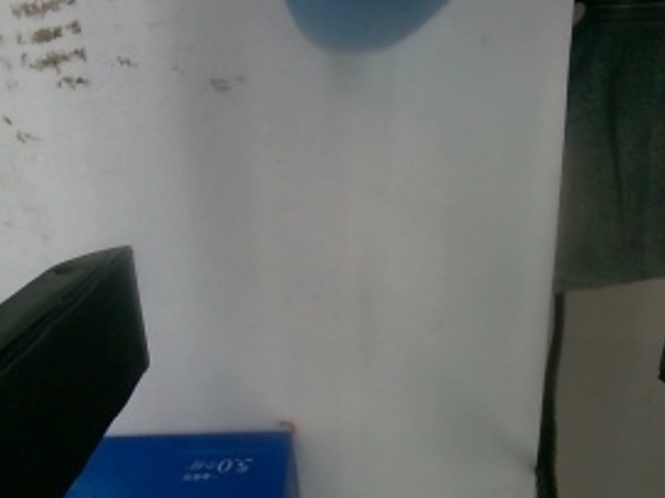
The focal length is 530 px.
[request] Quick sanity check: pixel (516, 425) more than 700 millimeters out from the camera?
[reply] No
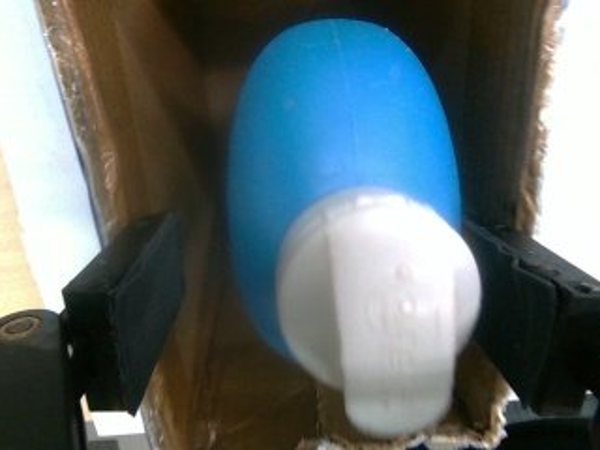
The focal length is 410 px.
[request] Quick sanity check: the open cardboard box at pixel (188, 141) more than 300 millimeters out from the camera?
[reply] No
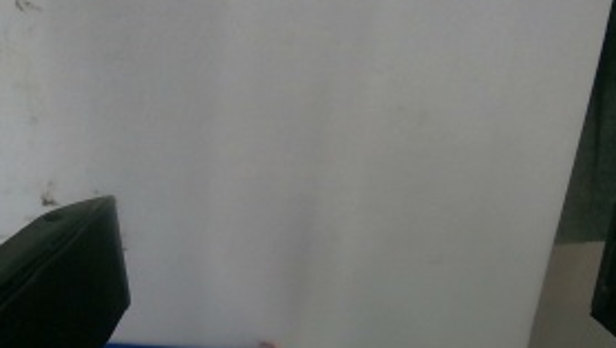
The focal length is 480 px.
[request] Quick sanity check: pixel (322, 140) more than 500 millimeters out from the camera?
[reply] No
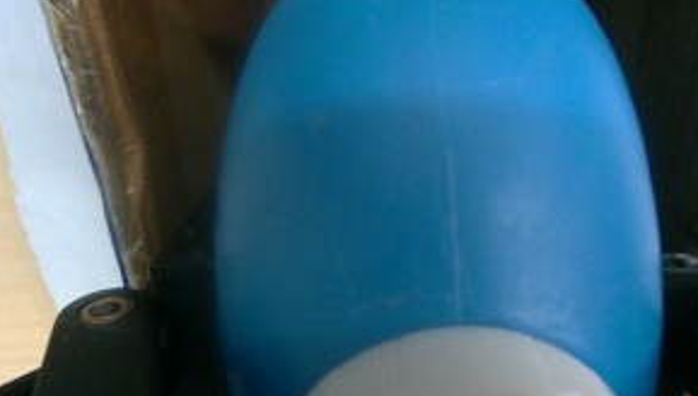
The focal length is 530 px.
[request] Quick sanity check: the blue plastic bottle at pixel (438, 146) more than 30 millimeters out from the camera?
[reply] Yes
